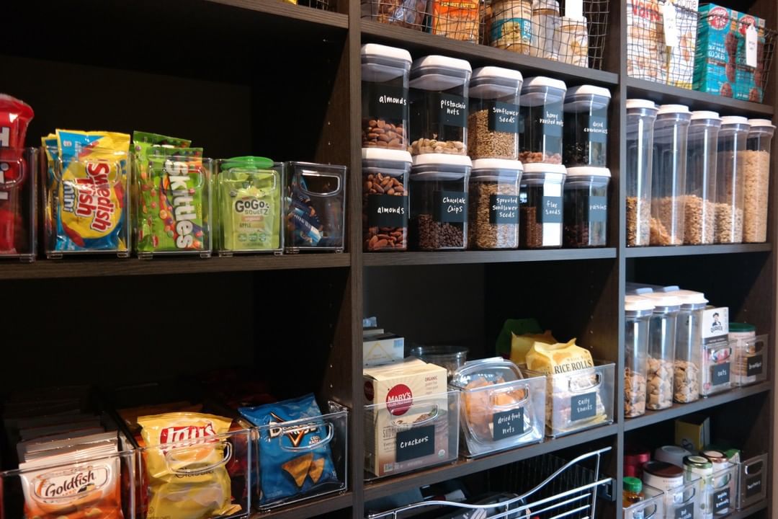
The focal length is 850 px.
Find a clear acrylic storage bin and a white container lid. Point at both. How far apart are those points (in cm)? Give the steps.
Clear acrylic storage bin: pixel (318, 450), depth ≈ 136.9 cm
White container lid: pixel (386, 155), depth ≈ 141.6 cm
Gap in the image plane ≈ 49.2 cm
Depth gap = 141.6 - 136.9 = 4.7 cm
Total distance = √(gap in the image plane² + depth gap²) = √(49.2² + 4.7²) = 49.4 cm
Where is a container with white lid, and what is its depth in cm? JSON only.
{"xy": [640, 169], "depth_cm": 179.5}
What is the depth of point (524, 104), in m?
1.64
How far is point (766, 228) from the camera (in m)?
2.08
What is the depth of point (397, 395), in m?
1.44
